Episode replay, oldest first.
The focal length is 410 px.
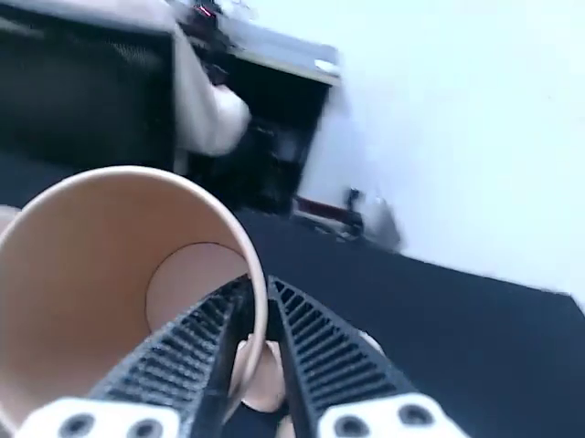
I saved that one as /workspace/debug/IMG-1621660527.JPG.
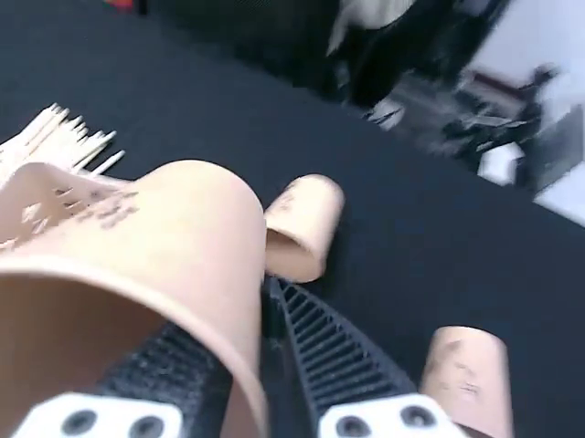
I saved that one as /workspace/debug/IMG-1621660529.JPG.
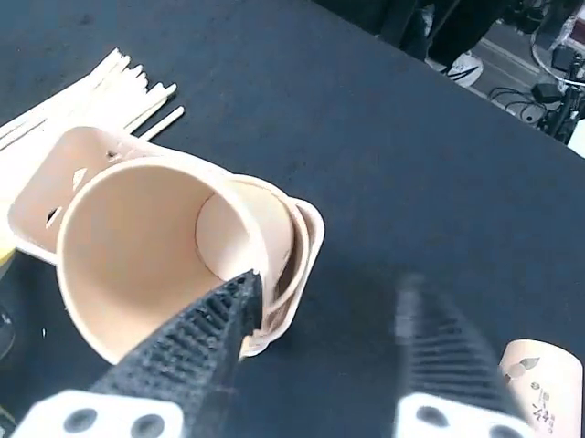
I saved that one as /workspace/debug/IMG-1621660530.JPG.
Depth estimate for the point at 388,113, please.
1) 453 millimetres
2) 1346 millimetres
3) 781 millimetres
1
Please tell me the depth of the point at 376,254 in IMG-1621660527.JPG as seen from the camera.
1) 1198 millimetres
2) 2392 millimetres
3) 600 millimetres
3
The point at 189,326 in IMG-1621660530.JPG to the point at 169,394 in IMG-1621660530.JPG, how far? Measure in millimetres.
21 millimetres.
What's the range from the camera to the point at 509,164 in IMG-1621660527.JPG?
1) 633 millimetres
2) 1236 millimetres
2
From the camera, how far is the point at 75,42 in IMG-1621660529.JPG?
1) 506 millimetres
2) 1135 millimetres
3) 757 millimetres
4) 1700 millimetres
1
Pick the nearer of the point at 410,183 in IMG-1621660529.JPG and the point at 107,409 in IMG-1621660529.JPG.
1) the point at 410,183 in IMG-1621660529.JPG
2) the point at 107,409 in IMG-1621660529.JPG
2
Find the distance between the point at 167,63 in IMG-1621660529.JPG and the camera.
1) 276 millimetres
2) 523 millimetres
2
